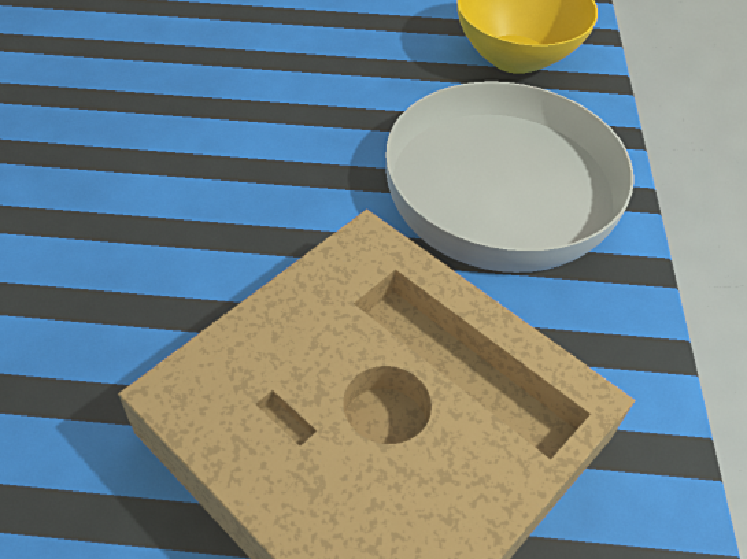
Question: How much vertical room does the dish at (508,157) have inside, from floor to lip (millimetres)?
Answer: 21

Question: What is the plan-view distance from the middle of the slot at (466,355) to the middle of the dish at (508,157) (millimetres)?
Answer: 142

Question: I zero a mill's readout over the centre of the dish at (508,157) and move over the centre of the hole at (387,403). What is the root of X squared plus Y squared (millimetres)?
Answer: 177

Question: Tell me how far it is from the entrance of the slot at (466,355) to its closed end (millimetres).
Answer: 16

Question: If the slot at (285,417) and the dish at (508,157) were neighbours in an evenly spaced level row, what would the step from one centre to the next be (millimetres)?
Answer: 203

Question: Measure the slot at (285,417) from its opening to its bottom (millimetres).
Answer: 8

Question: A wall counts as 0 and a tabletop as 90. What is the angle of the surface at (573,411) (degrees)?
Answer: 1

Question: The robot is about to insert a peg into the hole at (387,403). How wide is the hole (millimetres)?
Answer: 36

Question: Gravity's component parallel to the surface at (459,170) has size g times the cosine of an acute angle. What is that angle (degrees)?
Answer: 90

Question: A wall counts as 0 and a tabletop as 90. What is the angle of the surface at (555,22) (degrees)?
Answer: 39

